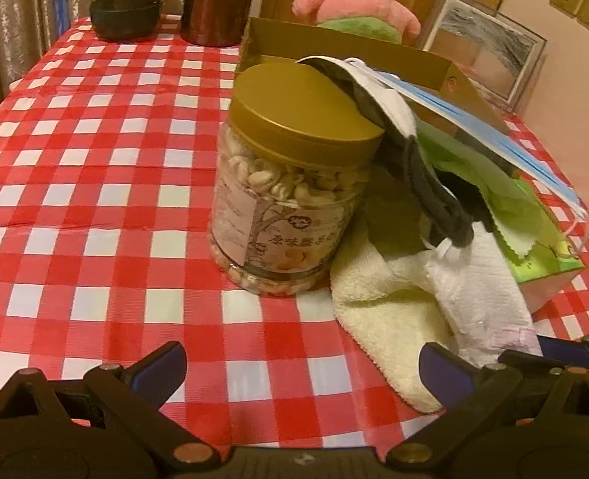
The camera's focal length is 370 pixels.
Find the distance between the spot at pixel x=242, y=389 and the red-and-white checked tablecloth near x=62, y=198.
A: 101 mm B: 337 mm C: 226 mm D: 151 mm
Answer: C
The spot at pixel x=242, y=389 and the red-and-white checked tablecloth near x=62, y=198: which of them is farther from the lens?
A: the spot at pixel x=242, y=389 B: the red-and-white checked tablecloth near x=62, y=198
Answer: B
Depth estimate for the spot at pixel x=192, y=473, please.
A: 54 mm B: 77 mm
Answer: A
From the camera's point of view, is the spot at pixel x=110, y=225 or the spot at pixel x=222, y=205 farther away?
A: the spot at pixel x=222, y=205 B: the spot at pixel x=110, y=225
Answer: B
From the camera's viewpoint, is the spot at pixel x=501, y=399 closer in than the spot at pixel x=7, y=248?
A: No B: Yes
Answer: B
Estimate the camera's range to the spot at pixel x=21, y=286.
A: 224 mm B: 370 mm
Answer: A
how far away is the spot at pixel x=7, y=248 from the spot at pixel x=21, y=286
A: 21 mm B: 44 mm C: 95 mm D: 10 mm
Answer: B
